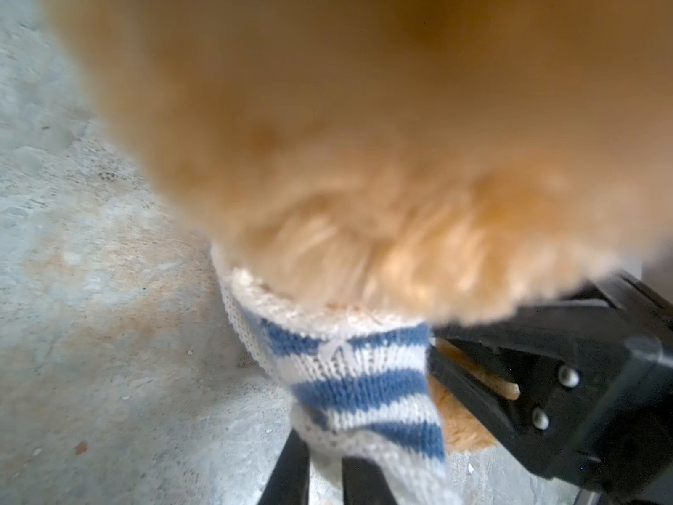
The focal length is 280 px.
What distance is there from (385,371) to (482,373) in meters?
0.080

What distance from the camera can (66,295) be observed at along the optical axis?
110 millimetres

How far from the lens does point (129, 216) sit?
5.22 inches

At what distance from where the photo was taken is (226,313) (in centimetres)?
14.4

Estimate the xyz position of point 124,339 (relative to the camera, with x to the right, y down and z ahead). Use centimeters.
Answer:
(-9.1, 3.5, 11.6)

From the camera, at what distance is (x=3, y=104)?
4.68 inches

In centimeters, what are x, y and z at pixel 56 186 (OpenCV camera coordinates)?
(-12.2, -2.7, 12.0)

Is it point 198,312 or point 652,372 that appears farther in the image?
point 198,312

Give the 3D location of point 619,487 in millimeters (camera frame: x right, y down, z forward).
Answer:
(102, 79, 101)

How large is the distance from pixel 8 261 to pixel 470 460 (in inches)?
11.70

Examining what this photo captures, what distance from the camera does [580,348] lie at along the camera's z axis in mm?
96

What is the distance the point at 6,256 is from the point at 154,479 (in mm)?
100

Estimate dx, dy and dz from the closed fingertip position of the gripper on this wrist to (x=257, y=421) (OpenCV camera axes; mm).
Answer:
(-35, 23, 45)

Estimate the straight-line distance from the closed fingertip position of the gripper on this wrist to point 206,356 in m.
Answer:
0.072

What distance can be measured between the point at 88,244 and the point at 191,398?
7.8 centimetres

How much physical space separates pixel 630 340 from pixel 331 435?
9.6 cm

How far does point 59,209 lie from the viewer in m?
0.118

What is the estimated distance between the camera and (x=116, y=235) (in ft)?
0.416

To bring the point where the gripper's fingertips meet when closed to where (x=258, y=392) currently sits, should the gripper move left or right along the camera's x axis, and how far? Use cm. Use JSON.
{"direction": "left", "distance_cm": 3.6}

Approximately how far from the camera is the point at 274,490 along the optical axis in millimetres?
61

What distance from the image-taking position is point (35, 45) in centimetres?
13.4

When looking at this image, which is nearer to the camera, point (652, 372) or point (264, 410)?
point (652, 372)

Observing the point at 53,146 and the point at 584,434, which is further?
the point at 53,146

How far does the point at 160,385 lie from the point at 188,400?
0.045 feet

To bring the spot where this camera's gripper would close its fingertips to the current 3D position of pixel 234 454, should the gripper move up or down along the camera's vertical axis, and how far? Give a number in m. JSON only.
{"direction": "down", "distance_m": 0.032}
